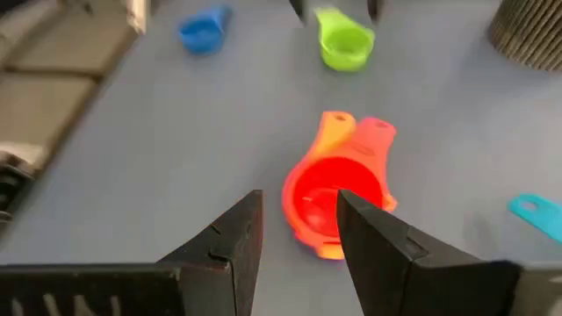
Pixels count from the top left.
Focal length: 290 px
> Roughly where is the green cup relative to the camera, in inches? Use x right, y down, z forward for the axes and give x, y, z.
(3.3, -5.9, 14.4)
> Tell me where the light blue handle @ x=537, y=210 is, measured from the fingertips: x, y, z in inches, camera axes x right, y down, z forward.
(7.5, 0.9, 4.5)
